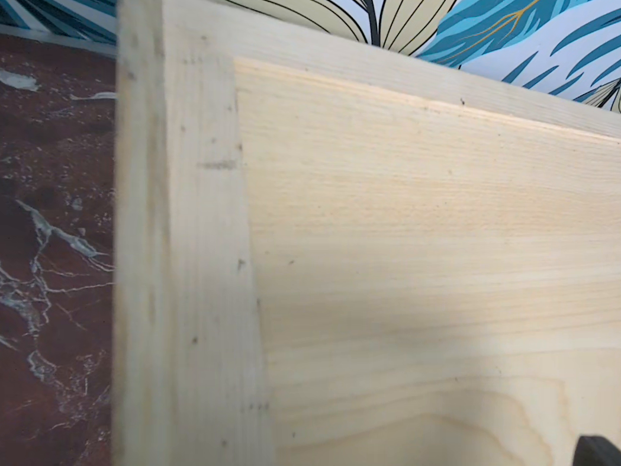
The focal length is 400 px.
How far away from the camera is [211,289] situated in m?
0.09

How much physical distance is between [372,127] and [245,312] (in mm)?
78

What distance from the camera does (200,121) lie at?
0.11 m

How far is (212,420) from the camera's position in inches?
3.21

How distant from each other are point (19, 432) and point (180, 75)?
0.23 m

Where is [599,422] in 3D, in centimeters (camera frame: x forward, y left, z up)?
(12.8, -10.5, -6.5)

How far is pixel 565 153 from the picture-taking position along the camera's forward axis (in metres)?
0.18

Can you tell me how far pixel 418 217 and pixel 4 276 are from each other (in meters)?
0.26

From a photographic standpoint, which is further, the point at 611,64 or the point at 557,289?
the point at 611,64

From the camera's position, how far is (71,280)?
28.8 centimetres

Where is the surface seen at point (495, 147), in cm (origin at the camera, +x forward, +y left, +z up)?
(16.0, -8.1, 3.5)

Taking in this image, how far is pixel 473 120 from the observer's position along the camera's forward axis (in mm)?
161

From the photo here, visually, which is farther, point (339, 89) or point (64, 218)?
point (64, 218)

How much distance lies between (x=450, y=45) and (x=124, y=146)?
43.9 cm

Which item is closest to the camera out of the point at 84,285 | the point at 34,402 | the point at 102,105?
the point at 34,402

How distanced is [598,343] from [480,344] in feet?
0.20

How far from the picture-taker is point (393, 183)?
0.13 metres

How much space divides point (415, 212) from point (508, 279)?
4.4 cm

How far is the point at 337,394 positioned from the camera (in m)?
0.10

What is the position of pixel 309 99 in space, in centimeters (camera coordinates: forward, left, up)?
(13.3, -0.1, 4.1)

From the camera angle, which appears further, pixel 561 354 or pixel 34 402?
pixel 34 402

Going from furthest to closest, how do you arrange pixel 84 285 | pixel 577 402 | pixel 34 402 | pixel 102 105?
pixel 102 105 > pixel 84 285 > pixel 34 402 > pixel 577 402

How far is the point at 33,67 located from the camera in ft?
1.10
